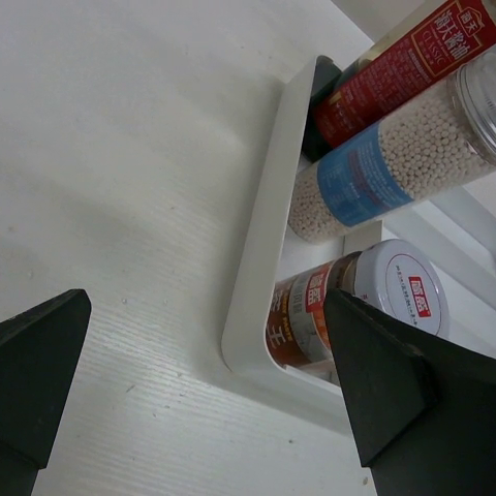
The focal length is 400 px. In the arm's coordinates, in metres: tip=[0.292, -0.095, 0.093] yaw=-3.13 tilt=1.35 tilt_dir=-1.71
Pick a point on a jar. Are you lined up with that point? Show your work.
Jar: at (471, 124)
Where the gripper would land if lowered vertically: (121, 338)
Error right in the image: about 0.115 m
Error up in the image: about 0.094 m
Image right, in the arm's axes = (cos(yaw), sin(yaw)) = (cos(-3.13), sin(-3.13)) = (-1.000, -0.012)
Image up, in the arm's axes = (-sin(yaw), cos(yaw)) = (0.012, -1.000)
Move = error right * image right + error up * image up = 0.115 * (-1.000, -0.012) + 0.094 * (0.012, -1.000) = (-0.114, -0.095) m
New position = tip + move = (0.292, -0.095) + (-0.114, -0.095) = (0.178, -0.190) m
Length of the move = sqrt((-0.114)^2 + (-0.095)^2) = 0.148 m
Lined up (within 0.02 m)? 0.148 >= 0.02, so no
